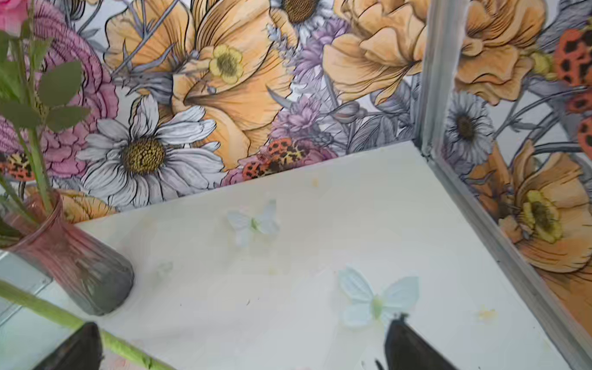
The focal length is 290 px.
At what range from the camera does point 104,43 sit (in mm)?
405

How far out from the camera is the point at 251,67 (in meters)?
0.491

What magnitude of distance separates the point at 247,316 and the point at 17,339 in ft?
1.454

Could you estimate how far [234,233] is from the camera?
55.9cm

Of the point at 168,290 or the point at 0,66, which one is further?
the point at 168,290

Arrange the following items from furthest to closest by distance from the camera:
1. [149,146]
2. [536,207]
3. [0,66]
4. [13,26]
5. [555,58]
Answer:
[149,146] → [536,207] → [555,58] → [0,66] → [13,26]

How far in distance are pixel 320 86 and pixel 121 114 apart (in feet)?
1.232

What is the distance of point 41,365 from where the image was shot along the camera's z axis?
65mm

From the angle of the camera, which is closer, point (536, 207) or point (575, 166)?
point (575, 166)

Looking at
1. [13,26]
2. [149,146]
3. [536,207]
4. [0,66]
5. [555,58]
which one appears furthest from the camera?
[149,146]

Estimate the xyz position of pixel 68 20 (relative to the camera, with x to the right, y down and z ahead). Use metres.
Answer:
(-0.343, -0.234, 0.373)

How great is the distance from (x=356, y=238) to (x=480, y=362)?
0.651 feet

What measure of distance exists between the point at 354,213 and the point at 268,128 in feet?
0.724

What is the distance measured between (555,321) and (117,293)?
0.628 m

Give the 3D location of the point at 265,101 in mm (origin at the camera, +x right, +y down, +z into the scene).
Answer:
(-60, -148, 540)

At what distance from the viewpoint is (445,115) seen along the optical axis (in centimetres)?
59.7

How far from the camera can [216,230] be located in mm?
567

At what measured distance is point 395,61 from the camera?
21.54 inches

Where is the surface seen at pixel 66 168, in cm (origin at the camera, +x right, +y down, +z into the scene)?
(-48.7, -3.1, 54.0)

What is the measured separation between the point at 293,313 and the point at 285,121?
324mm

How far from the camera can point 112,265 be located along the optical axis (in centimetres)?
47.1

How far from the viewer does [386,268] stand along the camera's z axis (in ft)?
1.573

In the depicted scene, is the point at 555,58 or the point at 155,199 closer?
the point at 555,58
